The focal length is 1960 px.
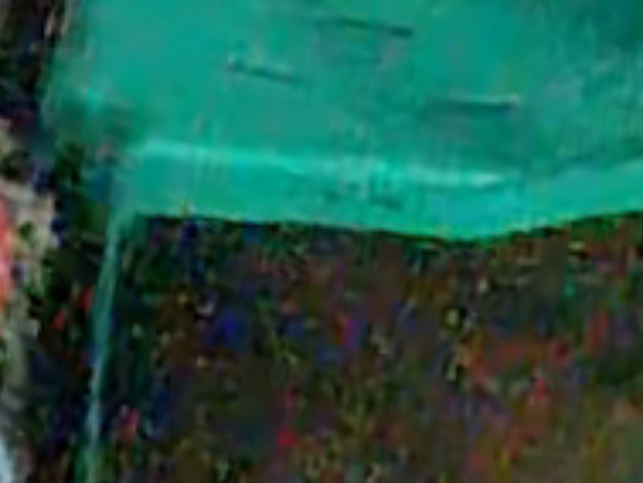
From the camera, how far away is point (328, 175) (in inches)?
38.05

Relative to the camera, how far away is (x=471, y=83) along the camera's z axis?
0.86m

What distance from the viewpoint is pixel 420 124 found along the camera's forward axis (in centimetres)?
90.7

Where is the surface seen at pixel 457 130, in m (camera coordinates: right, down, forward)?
(0.061, -0.050, 0.904)

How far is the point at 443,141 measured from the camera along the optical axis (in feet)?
2.99

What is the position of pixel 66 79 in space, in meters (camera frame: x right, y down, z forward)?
(-0.118, -0.075, 0.907)

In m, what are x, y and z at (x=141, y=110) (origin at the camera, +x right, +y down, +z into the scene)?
(-0.084, -0.061, 0.918)

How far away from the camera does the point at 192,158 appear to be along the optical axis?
3.119 ft

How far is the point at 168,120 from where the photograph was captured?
3.029 ft

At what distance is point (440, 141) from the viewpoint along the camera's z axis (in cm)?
91.6

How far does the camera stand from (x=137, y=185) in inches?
38.53

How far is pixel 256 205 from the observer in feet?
3.25
